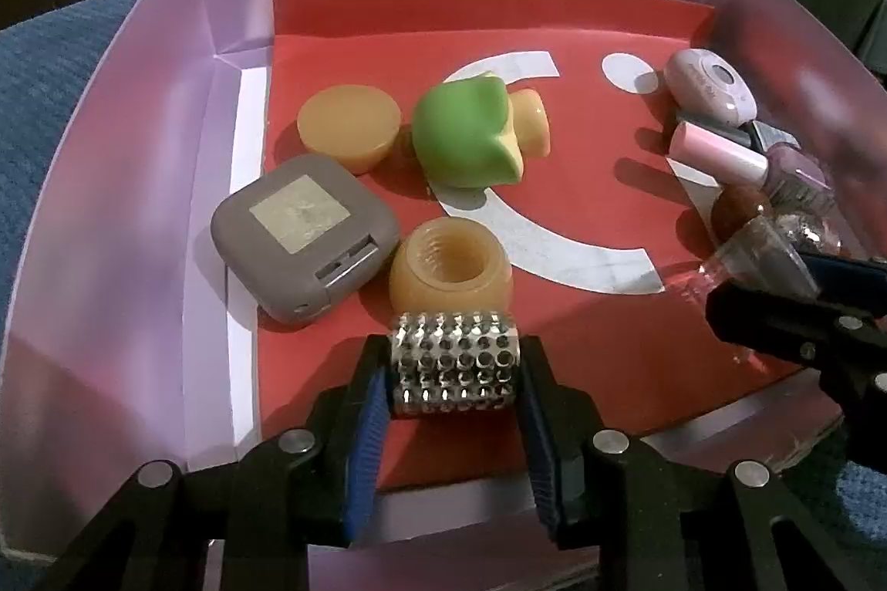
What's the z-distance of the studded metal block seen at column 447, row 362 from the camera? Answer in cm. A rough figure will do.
It's about 11 centimeters away.

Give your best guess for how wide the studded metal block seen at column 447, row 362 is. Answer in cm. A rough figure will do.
I'd say 3 centimeters.

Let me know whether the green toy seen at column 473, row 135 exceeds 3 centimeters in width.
Yes

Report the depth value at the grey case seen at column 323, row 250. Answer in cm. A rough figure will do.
The depth is 13 centimeters.

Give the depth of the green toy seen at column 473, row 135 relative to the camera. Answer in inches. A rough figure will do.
The green toy seen at column 473, row 135 sits about 6 inches away.

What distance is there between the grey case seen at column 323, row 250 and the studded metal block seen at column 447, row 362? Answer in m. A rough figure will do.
Roughly 0.05 meters in a straight line.

